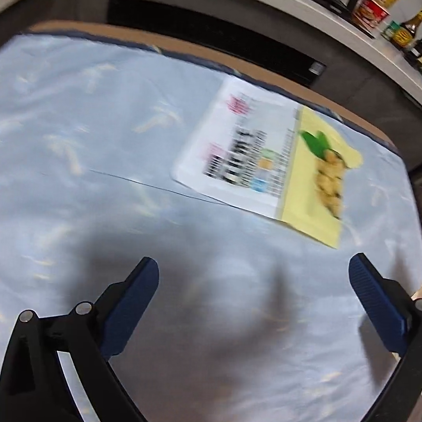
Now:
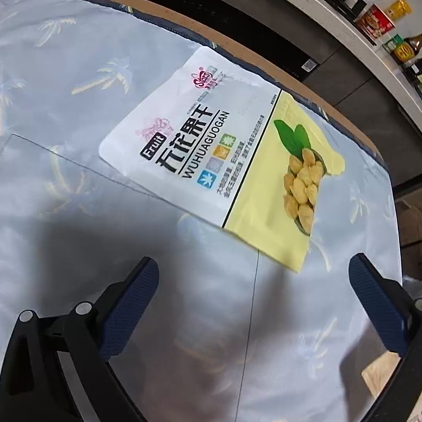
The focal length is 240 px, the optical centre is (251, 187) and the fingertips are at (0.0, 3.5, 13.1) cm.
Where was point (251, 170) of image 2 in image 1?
[289, 174]
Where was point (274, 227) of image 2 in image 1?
[313, 216]
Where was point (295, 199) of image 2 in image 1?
[325, 192]
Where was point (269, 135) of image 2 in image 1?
[298, 144]
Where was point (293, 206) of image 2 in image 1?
[324, 198]
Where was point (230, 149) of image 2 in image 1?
[271, 161]
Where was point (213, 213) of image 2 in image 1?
[269, 210]
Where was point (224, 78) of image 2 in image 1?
[253, 102]
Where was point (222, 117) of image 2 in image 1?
[260, 136]
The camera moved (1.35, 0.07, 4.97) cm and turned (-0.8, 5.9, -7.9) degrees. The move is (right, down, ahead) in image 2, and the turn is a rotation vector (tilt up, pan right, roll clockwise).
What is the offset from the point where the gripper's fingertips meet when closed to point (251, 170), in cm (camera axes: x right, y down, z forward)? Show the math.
Same point in image 1: (289, 174)
Lens distortion: small
With the camera's turn undone = (289, 174) rotated by (0.8, -5.9, 7.9) degrees = (266, 174)
Shift in x = 266 - 251 = 15 px
Pixels from centre = 266 - 251 = 15 px
Depth = (focal length * move right - pixels from centre * move ahead) / shift = (240 * 1.35 - 15 * 4.97) / 15 = (324 - 74.55) / 15 = 249.45 / 15 = 16.6 cm
Right of the camera = (x - centre x) * depth / focal length = (251 - 251) * 16.6 / 240 = 0.0 cm
Down from the camera = (y - centre y) * depth / focal length = (170 - 187) * 16.6 / 240 = -1.2 cm
Offset = (right, down, depth) - fingertips = (0.0, -1.2, 16.6) - (0.0, 3.5, 13.1) = (0.0, -4.7, 3.5) cm
Would closing now pinch that exact spot? no
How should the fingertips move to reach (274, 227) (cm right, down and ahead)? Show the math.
Same point in image 1: (313, 216)
Lens distortion: too large to triangulate
Depth by eye ≈ 15.8 cm
Right of the camera = (x - centre x) * depth / focal length = (274 - 251) * 15.8 / 240 = 1.5 cm
Down from the camera = (y - centre y) * depth / focal length = (227 - 187) * 15.8 / 240 = 2.6 cm
Offset = (right, down, depth) - fingertips = (1.5, 2.6, 15.8) - (0.0, 3.5, 13.1) = (1.5, -0.9, 2.7) cm
Would closing now pinch that exact spot? no
